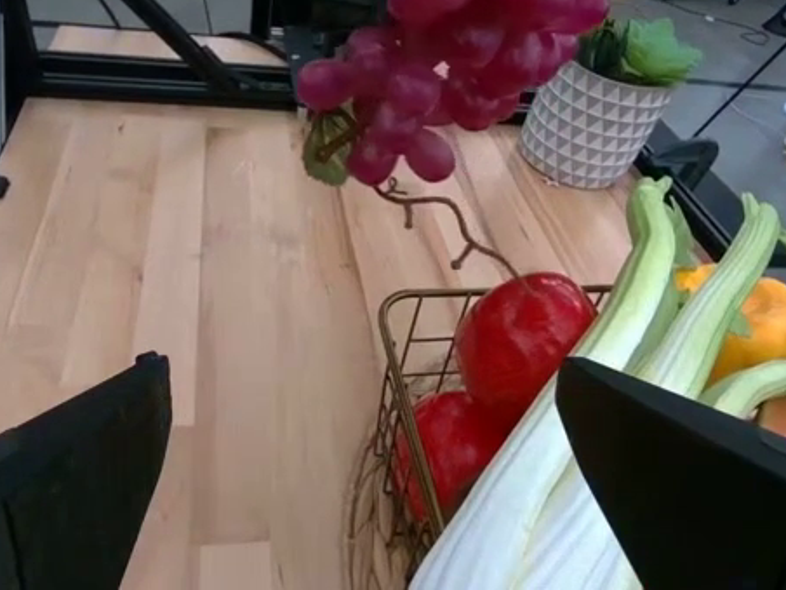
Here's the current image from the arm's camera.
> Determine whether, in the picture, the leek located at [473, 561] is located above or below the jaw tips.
The leek located at [473, 561] appears below the jaw tips in the picture.
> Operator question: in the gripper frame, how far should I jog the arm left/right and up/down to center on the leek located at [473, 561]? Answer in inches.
Shift 1.3in right and 3.1in down.
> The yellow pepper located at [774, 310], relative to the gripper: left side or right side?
Looks like right.
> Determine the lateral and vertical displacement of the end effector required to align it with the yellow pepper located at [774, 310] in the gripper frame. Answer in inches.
It's 8.7in right and 2.3in down.
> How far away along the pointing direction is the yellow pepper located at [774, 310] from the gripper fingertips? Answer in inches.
6.5in forward.
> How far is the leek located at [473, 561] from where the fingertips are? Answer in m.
Something like 0.090m.
